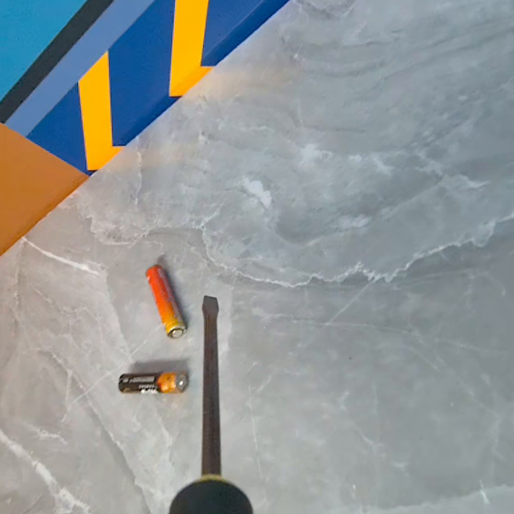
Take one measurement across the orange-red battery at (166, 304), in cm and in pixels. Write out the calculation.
Real size ~ 4.2 cm
Edges: (152, 266), (178, 336)
Size in the image = sqrt((178 - 152)**2 + (336 - 266)**2) = 75 px
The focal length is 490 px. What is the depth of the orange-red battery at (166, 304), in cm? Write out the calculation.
Depth = focal length * real size / size in the image = 490 * 4.2 / 75 = 27.4 cm
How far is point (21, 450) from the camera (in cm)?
31.9
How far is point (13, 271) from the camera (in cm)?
39.1
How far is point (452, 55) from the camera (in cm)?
20.4
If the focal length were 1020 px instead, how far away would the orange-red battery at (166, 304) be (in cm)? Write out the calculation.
Depth = focal length * real size / size in the image = 1020 * 4.2 / 75 = 57.1 cm
